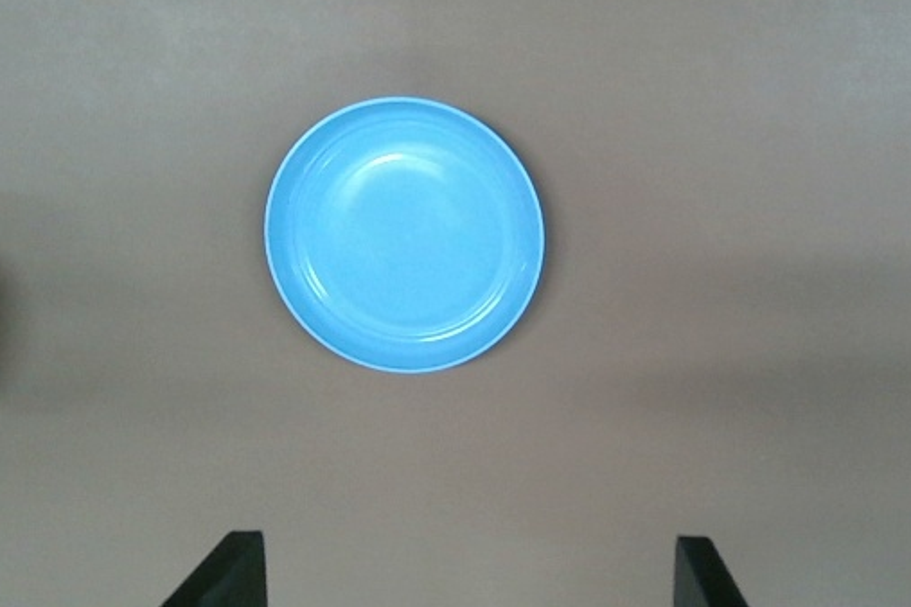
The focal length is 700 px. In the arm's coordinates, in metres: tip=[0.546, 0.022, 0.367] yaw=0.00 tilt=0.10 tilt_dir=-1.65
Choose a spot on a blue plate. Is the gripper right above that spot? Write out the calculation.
Blue plate: pixel (403, 212)
Spot straight below the gripper: (506, 271)
Error right in the image ~ -0.074 m
Error up in the image ~ 0.043 m
Image right, in the arm's axes = (cos(yaw), sin(yaw)) = (cos(0.00), sin(0.00)) = (1.000, 0.000)
Image up, in the arm's axes = (-sin(yaw), cos(yaw)) = (0.000, 1.000)
Move = error right * image right + error up * image up = -0.074 * (1.000, 0.000) + 0.043 * (0.000, 1.000) = (-0.074, 0.043) m
Target = tip + move = (0.546, 0.022) + (-0.074, 0.043) = (0.472, 0.065) m
Distance to move = sqrt((-0.074)**2 + 0.043**2) = 0.086 m
Lined up (within 0.02 m)? 0.086 >= 0.02, so no
